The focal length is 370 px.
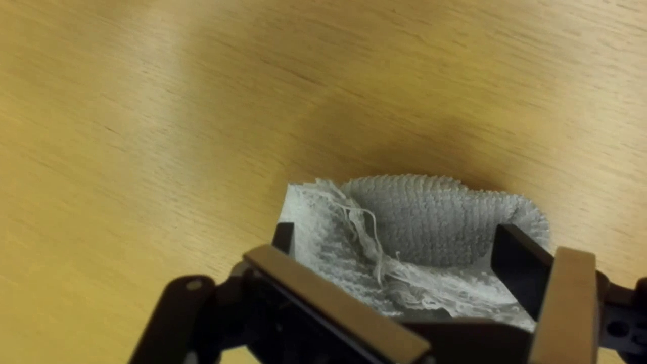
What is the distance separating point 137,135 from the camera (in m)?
0.288

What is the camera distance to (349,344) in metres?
0.077

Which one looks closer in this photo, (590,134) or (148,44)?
(590,134)

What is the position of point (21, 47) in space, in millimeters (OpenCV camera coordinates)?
(-244, -110, 299)

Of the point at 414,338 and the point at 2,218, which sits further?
the point at 2,218

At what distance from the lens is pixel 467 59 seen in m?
0.210

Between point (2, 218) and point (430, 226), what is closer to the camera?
point (430, 226)

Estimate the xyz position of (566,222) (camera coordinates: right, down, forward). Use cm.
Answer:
(14.1, 2.3, 21.7)

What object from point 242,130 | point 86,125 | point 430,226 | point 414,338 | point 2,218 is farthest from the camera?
point 2,218

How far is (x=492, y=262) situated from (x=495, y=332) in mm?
78

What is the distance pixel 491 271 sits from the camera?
177mm

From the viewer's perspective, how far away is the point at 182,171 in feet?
0.933

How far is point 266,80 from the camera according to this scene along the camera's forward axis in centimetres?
24.8

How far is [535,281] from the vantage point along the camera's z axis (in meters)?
0.132

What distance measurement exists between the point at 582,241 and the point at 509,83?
0.102 m

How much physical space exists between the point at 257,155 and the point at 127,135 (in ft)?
0.368

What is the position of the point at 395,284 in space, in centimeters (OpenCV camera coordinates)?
(3.6, 5.1, 18.8)

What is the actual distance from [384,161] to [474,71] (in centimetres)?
7.4

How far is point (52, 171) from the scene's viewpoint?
0.321 m

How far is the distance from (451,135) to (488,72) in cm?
4.0

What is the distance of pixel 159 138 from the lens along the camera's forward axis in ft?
0.928

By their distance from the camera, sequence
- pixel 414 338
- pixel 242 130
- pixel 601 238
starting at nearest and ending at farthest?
pixel 414 338, pixel 601 238, pixel 242 130

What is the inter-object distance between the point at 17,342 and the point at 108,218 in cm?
21.3
